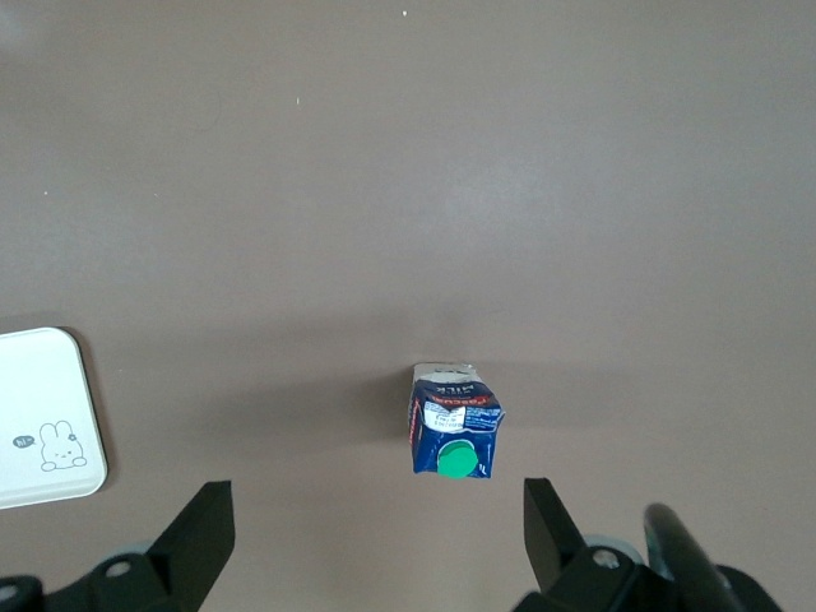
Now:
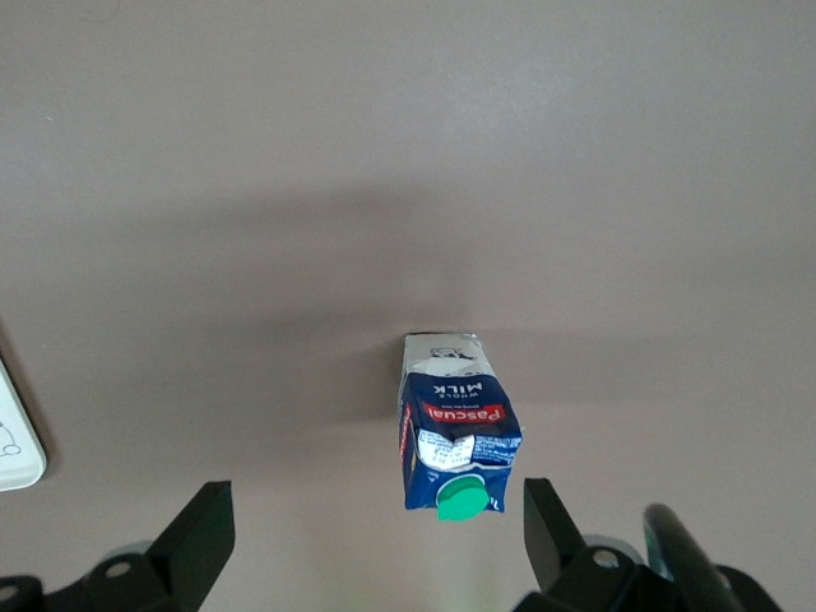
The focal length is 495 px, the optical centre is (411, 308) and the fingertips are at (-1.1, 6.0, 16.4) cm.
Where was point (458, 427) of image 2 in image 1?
[454, 405]
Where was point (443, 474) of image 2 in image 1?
[442, 436]
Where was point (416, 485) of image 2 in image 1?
[422, 448]
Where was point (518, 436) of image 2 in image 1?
[498, 408]
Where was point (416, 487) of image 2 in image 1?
[422, 450]
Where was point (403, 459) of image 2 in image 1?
[412, 441]
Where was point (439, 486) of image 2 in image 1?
[439, 448]
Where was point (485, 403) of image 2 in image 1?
[475, 395]
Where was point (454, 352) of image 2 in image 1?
[453, 370]
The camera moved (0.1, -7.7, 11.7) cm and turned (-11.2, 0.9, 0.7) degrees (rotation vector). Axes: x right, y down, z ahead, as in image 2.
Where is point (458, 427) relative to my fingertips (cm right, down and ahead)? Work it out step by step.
In image 1: (454, 405)
Lens distortion: small
With the camera's turn undone = (454, 405) rotated by (11.2, -0.9, -0.7) degrees = (446, 306)
Parallax in y = 306 - 427 = -121 px
Pixels from centre = 306 - 308 = -2 px
Depth = (focal length * move down - pixels from centre * move ahead) / parallax = (495 * (-7.7) - (-2) * 11.7) / (-121) = (-3811.5 - (-23.4)) / (-121) = -3788.1 / (-121) = 31.3 cm
Right of the camera = (x - centre x) * depth / focal length = (458 - 411) * 31.3 / 495 = 3.0 cm
Down from the camera = (y - centre y) * depth / focal length = (427 - 308) * 31.3 / 495 = 7.5 cm
From the fingertips = (right, down, depth) - fingertips = (3.0, 7.5, 31.3) - (-1.1, 6.0, 16.4) = (4.1, 1.5, 14.9) cm
Between the fingers? no
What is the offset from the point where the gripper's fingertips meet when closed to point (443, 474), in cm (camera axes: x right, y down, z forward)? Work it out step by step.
In image 1: (442, 436)
Lens distortion: small
With the camera's turn undone = (442, 436) rotated by (11.2, -0.9, -0.7) degrees = (434, 336)
Parallax in y = 336 - 474 = -138 px
Pixels from centre = 336 - 308 = 28 px
Depth = (focal length * move down - pixels from centre * move ahead) / parallax = (495 * (-7.7) - 28 * 11.7) / (-138) = (-3811.5 - 327.6) / (-138) = -4139.1 / (-138) = 30.0 cm
Right of the camera = (x - centre x) * depth / focal length = (443 - 411) * 30.0 / 495 = 1.9 cm
Down from the camera = (y - centre y) * depth / focal length = (474 - 308) * 30.0 / 495 = 10.1 cm
From the fingertips = (right, down, depth) - fingertips = (1.9, 10.1, 30.0) - (-1.1, 6.0, 16.4) = (3.0, 4.1, 13.6) cm
Between the fingers? no
